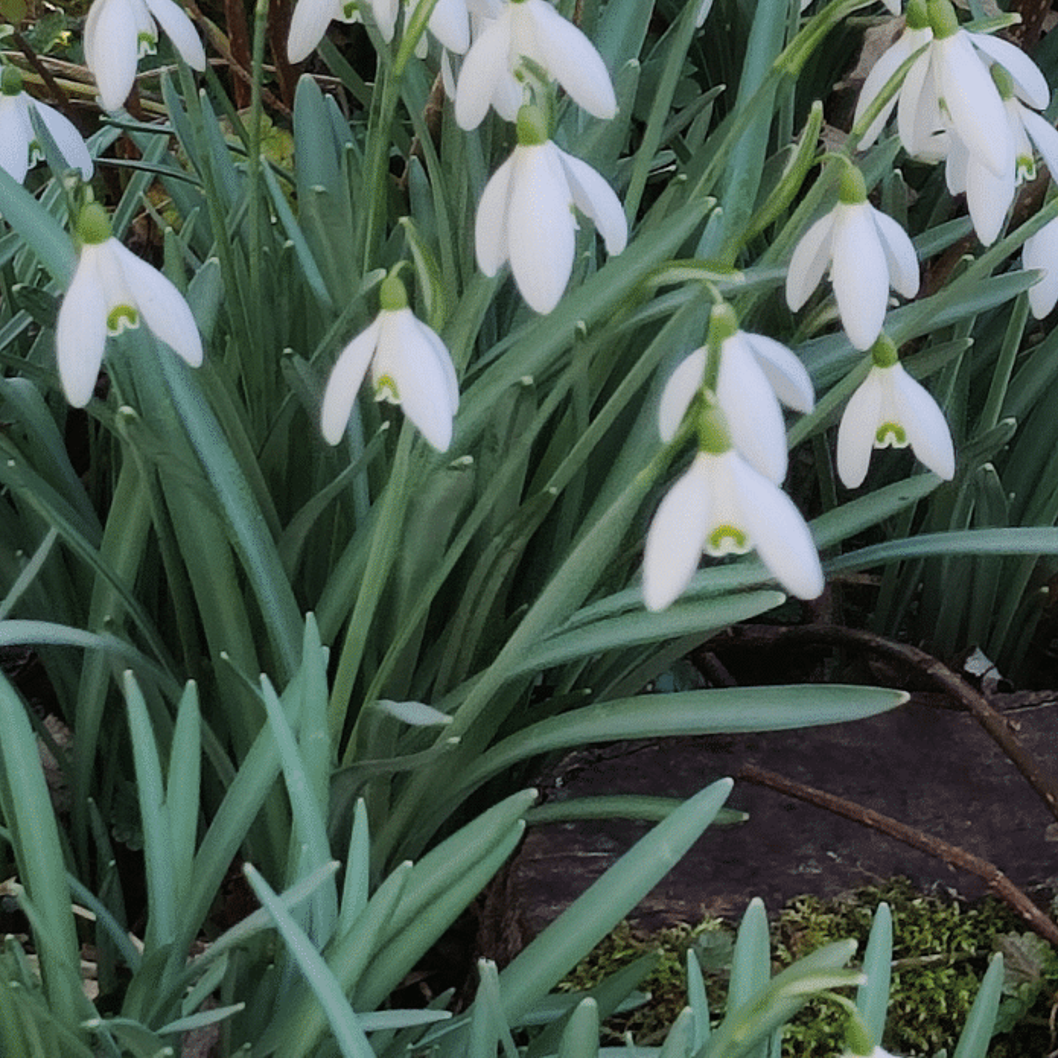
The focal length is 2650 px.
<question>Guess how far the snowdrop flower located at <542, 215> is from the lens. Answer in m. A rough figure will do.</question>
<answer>Roughly 0.39 m</answer>
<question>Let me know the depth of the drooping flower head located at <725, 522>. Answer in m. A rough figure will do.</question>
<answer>Roughly 0.34 m</answer>
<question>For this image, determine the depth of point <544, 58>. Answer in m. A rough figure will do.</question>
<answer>Roughly 0.42 m</answer>
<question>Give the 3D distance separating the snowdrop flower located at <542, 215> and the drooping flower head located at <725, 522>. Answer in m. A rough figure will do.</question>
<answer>Roughly 0.07 m</answer>
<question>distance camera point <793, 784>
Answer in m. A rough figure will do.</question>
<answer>Roughly 0.47 m</answer>
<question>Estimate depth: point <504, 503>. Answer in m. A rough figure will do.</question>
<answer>Roughly 0.46 m</answer>
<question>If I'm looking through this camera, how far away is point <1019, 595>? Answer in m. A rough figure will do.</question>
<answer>Roughly 0.53 m</answer>
